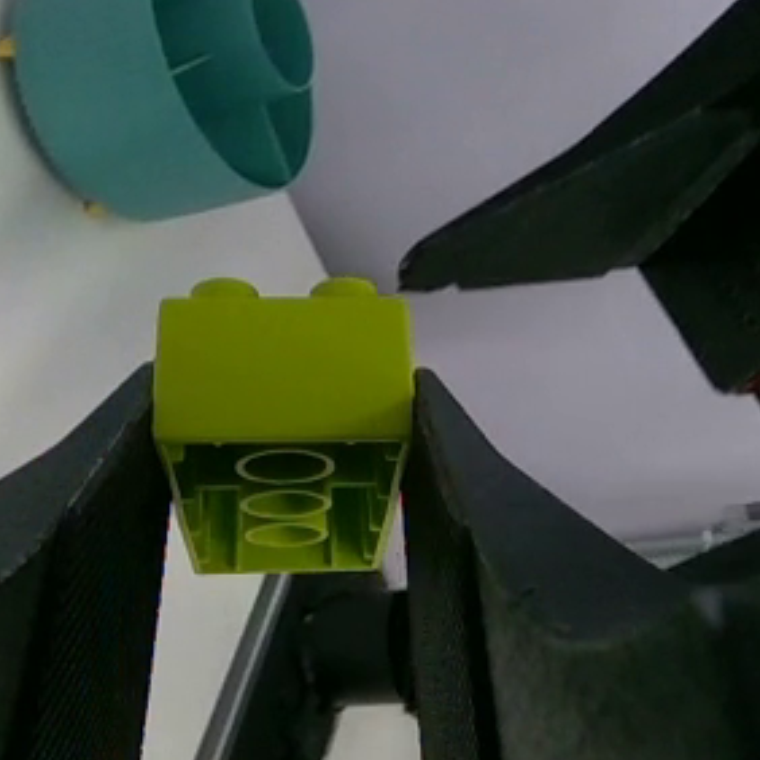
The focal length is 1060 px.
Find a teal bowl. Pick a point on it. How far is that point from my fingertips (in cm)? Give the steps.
Where the fingertips would meet: at (288, 383), depth: about 14.9 cm
Teal bowl: at (163, 60), depth: about 44.0 cm
Ahead = object depth - fingertip depth = 44.0 - 14.9 = 29.1 cm
Right of the fingertips: about -6.4 cm
Down from the fingertips: about -10.0 cm
Total distance = sqrt(ahead^2 + right^2 + down^2) = sqrt(29.1^2 + (-6.4)^2 + (-10.0)^2) = 31.4 cm
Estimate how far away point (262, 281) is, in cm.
67.4
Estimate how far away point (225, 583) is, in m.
0.57
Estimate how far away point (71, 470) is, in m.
0.10
